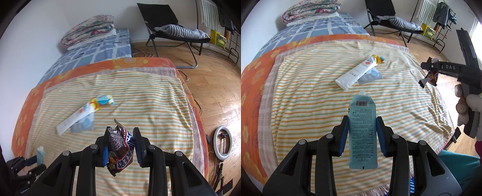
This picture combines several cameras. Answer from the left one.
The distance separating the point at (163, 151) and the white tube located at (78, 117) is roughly 0.228 m.
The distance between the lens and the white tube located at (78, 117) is 0.232 m.
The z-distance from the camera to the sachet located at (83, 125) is 0.233 m.
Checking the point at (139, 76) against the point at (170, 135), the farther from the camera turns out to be the point at (139, 76).
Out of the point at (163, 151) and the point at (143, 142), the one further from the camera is the point at (163, 151).
